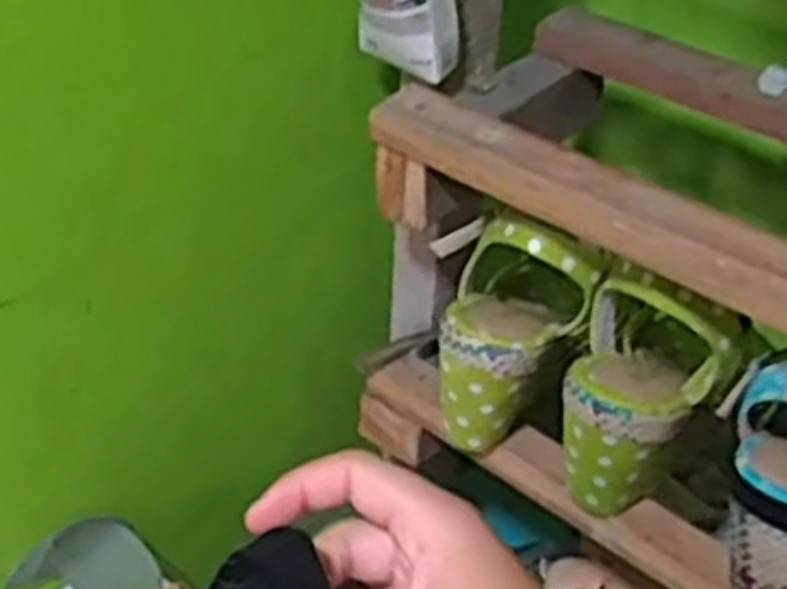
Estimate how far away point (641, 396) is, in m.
0.60
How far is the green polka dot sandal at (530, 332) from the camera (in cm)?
68.1
